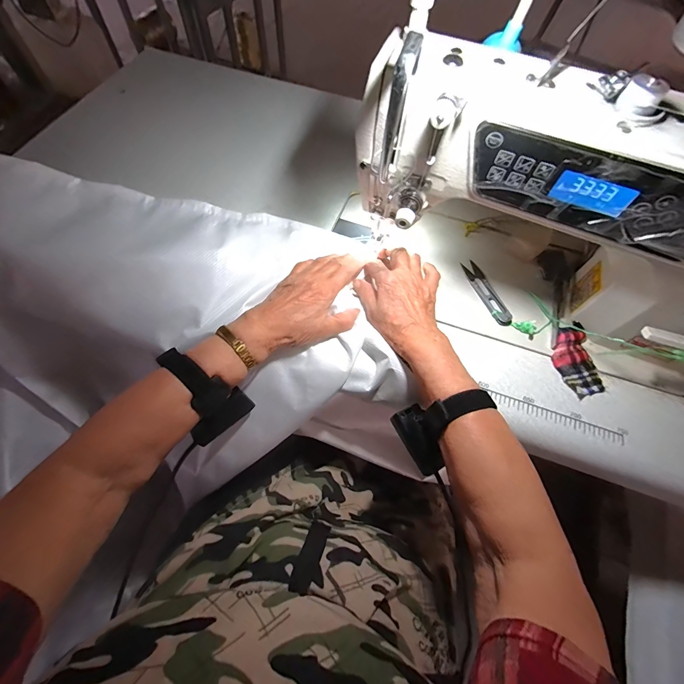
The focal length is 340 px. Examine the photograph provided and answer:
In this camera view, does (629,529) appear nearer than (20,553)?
No

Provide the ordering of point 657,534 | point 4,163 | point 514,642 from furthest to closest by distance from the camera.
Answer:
1. point 657,534
2. point 4,163
3. point 514,642

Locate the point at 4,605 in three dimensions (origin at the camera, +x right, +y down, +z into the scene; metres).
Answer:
(-0.185, 0.145, 0.188)

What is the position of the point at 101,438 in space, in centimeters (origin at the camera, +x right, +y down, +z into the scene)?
(-19.3, 7.7, 27.6)

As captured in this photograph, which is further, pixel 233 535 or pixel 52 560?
pixel 233 535

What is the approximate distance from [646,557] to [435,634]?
32.7 centimetres

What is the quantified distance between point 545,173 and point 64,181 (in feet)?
1.551

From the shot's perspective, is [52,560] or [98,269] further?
[98,269]

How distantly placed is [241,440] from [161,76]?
66.1 cm

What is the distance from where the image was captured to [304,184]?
0.518 metres

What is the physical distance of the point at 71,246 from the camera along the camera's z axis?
14.34 inches

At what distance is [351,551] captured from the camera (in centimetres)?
38.0

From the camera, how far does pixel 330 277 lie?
392mm

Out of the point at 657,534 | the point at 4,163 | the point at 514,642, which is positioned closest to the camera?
the point at 514,642

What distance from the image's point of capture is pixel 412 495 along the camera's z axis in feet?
1.691

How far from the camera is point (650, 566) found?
459 mm

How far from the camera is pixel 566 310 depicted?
0.420m

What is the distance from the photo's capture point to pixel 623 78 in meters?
0.246

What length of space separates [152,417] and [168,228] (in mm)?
215

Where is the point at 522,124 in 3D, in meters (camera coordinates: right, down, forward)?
(0.133, -0.159, 0.252)

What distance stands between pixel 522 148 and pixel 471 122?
4.3 cm

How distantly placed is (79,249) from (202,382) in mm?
206

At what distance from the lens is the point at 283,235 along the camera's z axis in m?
0.420
